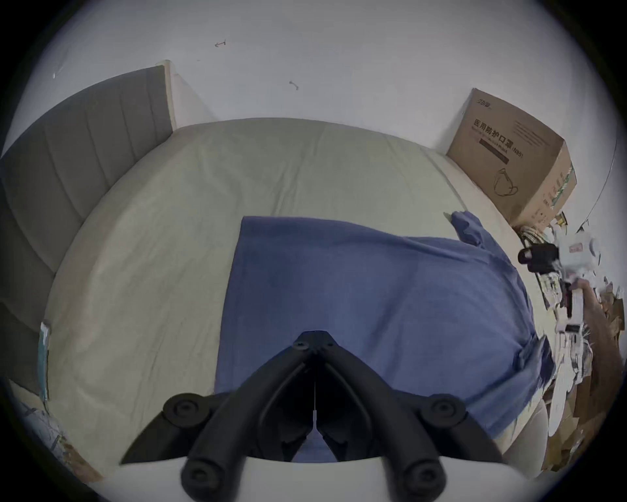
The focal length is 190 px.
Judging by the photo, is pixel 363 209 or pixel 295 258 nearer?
pixel 295 258

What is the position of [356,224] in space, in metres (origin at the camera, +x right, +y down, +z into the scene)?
(0.069, -0.044, 0.296)

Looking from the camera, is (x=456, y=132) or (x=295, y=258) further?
(x=456, y=132)

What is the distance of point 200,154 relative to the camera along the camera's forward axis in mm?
414

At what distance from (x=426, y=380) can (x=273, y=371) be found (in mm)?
205

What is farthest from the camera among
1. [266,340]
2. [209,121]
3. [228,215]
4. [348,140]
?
[209,121]

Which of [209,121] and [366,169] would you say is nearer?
[366,169]

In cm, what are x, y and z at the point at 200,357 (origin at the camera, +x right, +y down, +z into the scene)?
(-12.1, 11.4, 15.5)

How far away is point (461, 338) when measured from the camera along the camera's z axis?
0.643 feet

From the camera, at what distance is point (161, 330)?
0.160 m

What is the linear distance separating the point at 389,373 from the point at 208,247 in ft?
0.925

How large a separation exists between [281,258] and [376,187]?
28.3cm

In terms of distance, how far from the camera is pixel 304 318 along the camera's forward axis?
0.194 m

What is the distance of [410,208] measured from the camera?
0.362 m

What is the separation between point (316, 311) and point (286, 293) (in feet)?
0.133

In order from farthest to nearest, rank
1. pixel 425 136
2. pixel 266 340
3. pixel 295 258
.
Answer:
1. pixel 425 136
2. pixel 295 258
3. pixel 266 340

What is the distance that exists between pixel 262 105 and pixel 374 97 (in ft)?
1.676

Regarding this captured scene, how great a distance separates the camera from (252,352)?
0.549ft

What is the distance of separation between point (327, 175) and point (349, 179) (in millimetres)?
51

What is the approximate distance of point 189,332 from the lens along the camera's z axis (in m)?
0.168

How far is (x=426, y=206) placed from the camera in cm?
38.2

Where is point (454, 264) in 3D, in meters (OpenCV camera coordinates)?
(0.263, 0.024, 0.284)

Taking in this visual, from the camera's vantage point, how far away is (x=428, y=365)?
173 millimetres
